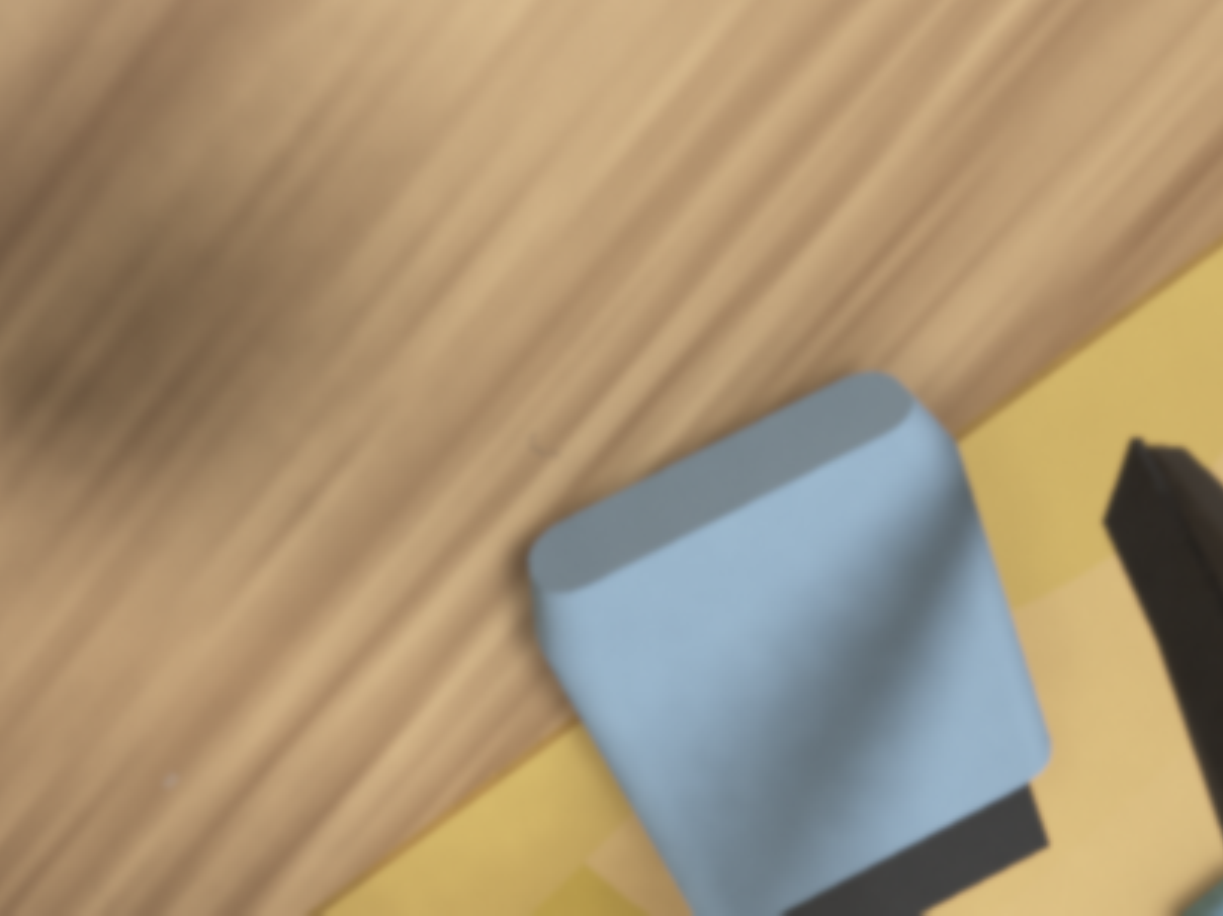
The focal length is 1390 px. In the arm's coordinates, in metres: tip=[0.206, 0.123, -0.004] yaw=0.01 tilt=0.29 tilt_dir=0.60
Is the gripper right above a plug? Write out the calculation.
Plug: at (805, 662)
Spot straight below the gripper: (488, 354)
Error right in the image ≈ 0.023 m
Error up in the image ≈ -0.023 m
Image right, in the arm's axes = (cos(yaw), sin(yaw)) = (cos(0.01), sin(0.01)) = (1.000, 0.010)
Image up, in the arm's axes = (-sin(yaw), cos(yaw)) = (-0.010, 1.000)
Move = error right * image right + error up * image up = 0.023 * (1.000, 0.010) + (-0.023) * (-0.010, 1.000) = (0.023, -0.023) m
Goal = tip + move = (0.206, 0.123) + (0.023, -0.023) = (0.229, 0.100) m
Distance to move = sqrt(0.023^2 + (-0.023)^2) = 0.033 m
Lined up (within 0.02 m)? 0.033 >= 0.02, so no
